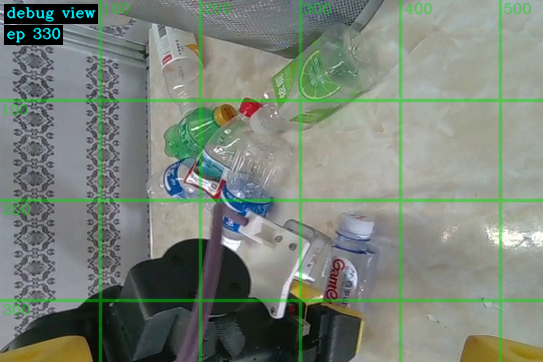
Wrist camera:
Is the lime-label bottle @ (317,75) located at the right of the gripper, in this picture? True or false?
True.
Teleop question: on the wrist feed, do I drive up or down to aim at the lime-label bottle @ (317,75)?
Up.
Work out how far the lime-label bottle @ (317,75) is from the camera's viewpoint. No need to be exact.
36cm.
